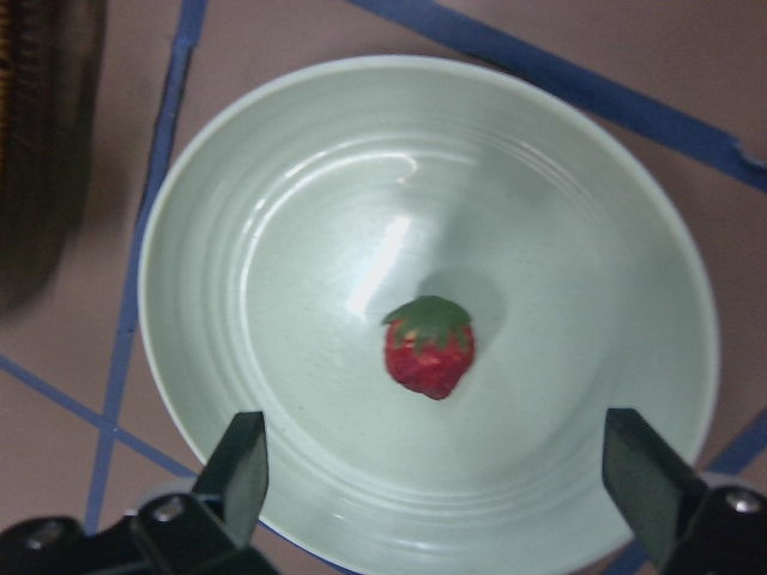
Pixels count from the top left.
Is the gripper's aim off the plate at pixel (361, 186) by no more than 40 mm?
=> Nope.
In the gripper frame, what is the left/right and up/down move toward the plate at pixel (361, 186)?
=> 23 mm to the left / 65 mm up.
